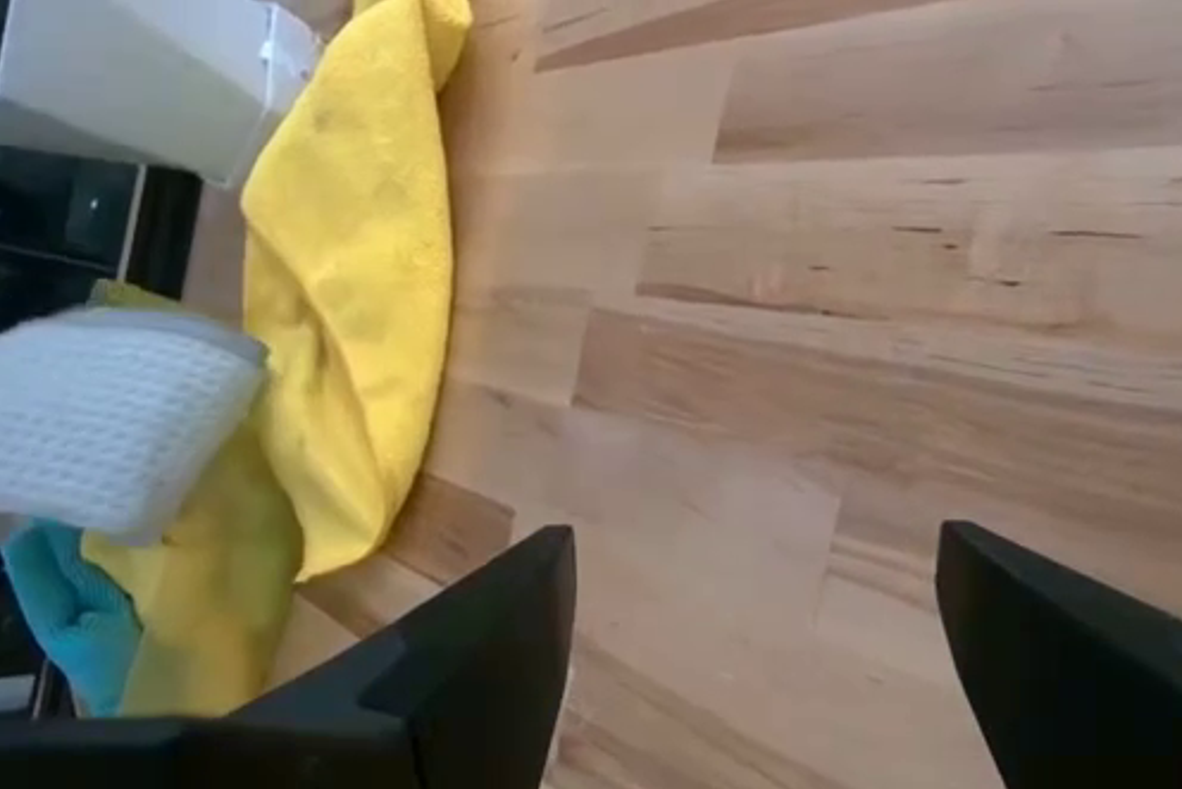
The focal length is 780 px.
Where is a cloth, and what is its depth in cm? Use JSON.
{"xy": [75, 604], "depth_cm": 37.3}
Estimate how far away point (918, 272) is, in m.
0.211
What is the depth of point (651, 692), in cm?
25.2
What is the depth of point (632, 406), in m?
0.273
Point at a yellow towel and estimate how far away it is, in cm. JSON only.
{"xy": [361, 399], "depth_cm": 33.9}
